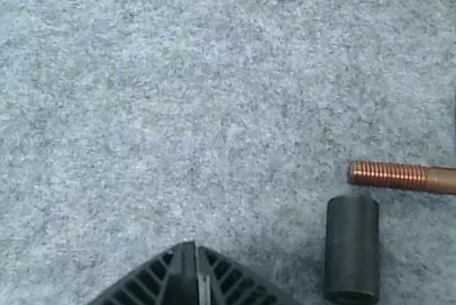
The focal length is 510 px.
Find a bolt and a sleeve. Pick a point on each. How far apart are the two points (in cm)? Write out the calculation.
Bolt: at (455, 181), depth ≈ 14.9 cm
Sleeve: at (352, 250), depth ≈ 13.8 cm
Gap across the image ≈ 3.7 cm
Depth gap = 14.9 − 13.8 = 1.1 cm
Total distance = √(gap across the image² + depth gap²) = √(3.7² + 1.1²) = 3.9 cm
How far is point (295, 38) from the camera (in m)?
0.17
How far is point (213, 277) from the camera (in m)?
0.11
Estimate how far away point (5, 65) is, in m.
0.16
